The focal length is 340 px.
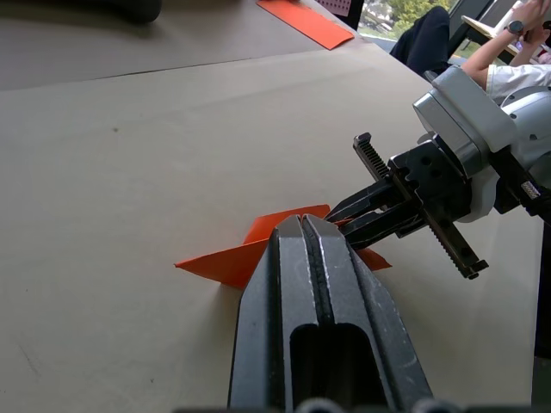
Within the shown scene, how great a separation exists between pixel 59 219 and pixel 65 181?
2.8cm

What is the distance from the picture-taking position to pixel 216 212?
0.750 ft

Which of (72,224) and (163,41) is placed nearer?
(72,224)

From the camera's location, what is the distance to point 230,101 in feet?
1.064

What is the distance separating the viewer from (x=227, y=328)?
18.2 cm

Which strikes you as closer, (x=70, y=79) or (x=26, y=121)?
(x=26, y=121)

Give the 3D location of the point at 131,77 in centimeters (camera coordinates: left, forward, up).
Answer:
(12.4, 29.2, 11.1)

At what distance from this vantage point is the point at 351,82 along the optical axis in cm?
47.6

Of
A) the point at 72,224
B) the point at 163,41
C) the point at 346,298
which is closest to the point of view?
the point at 346,298

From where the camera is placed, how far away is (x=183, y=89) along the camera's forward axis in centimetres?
30.9

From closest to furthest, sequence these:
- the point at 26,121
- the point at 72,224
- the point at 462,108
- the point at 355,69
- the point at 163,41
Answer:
the point at 462,108, the point at 72,224, the point at 26,121, the point at 163,41, the point at 355,69

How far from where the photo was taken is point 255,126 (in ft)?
1.021

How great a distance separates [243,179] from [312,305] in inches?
8.00

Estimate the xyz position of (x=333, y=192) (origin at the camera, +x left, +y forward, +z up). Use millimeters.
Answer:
(-51, 291, 11)

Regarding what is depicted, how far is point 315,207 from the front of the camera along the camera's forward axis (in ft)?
0.752

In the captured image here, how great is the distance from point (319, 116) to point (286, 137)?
7.3 centimetres

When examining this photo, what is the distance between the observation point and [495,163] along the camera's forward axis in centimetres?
16.4

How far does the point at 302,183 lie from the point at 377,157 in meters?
0.074

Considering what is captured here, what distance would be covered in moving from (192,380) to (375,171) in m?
0.164

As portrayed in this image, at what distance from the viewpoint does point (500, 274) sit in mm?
309

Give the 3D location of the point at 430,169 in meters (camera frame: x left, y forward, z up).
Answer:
(-0.092, 0.198, 0.021)

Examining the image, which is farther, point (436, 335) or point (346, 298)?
point (436, 335)

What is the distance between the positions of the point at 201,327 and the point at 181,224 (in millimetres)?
65
